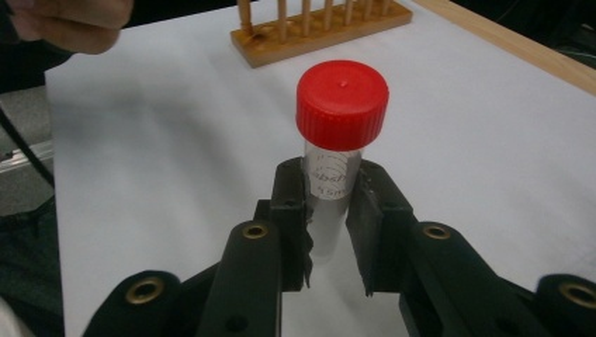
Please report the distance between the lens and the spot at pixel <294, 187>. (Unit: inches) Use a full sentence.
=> Along the camera's viewing axis, the spot at pixel <294, 187> is 3.3 inches out.
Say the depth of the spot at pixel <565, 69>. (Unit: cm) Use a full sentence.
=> Seen from the camera, the spot at pixel <565, 69> lies at a depth of 38.1 centimeters.
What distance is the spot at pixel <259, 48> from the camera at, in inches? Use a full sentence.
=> The spot at pixel <259, 48> appears at a camera distance of 13.9 inches.
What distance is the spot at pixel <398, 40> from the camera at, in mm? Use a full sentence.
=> In camera coordinates, the spot at pixel <398, 40> has a depth of 392 millimeters.
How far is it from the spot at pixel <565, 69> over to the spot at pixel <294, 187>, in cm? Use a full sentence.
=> The segment joining the spot at pixel <565, 69> and the spot at pixel <294, 187> has a length of 47.0 centimeters.
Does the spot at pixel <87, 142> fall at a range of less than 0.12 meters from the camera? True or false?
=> false
